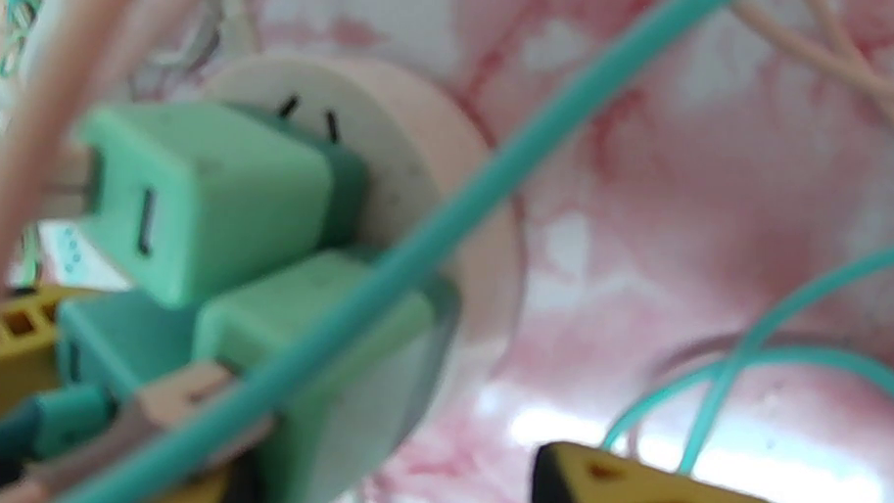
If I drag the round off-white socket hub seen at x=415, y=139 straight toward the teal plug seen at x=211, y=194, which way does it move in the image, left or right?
left

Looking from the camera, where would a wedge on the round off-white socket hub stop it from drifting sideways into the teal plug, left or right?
left

